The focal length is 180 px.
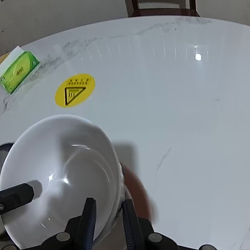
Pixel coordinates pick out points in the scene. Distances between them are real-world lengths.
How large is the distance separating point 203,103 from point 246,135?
9.2 centimetres

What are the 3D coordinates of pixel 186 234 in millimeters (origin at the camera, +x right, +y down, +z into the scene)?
(86, 139, 190)

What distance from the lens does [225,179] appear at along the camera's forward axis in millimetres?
215

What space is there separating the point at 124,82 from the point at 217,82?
18.5 cm

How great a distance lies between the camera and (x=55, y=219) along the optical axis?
144mm

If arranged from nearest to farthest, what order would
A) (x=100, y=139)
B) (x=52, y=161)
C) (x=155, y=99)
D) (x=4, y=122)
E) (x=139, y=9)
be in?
(x=100, y=139) → (x=52, y=161) → (x=155, y=99) → (x=4, y=122) → (x=139, y=9)

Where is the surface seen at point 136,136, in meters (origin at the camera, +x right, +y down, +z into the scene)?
(0.019, 0.018, 0.281)

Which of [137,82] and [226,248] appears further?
[137,82]

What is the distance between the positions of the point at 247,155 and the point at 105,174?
0.221 meters

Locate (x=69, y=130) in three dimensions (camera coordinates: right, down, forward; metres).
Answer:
(-0.048, 0.004, 0.150)

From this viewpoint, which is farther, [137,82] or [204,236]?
[137,82]

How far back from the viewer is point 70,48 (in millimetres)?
485

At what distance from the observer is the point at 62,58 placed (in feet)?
1.520

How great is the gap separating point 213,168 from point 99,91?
0.252 metres

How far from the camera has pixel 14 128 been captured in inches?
14.39

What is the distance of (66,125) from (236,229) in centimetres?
25.1

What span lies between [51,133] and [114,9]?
1.119 m

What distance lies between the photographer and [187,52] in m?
0.364

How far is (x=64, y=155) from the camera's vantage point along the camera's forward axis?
165 mm

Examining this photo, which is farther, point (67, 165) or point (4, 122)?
point (4, 122)

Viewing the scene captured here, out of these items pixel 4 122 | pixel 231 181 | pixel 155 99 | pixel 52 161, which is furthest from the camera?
pixel 4 122

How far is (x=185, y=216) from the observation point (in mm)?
203

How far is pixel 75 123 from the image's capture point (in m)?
0.142
